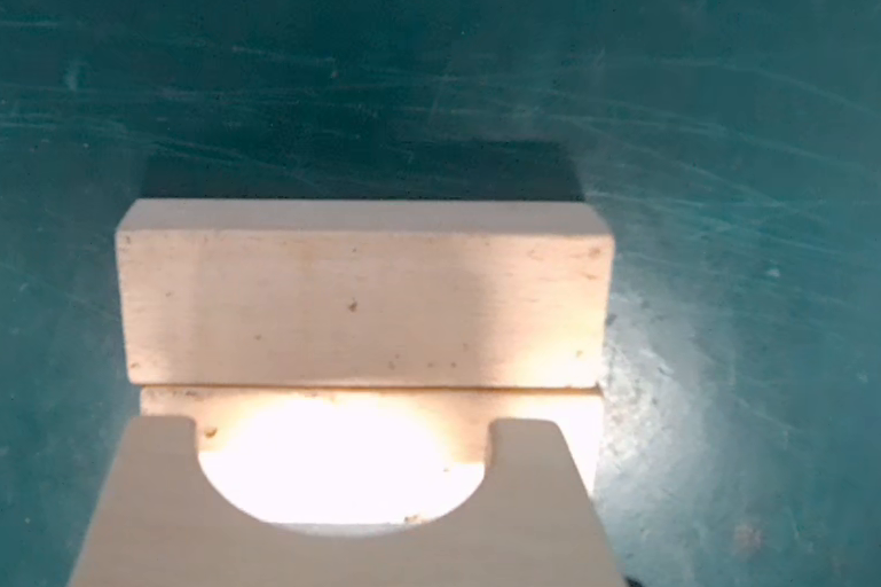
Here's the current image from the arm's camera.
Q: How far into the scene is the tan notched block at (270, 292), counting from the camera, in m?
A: 0.117
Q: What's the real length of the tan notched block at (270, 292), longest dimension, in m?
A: 0.073
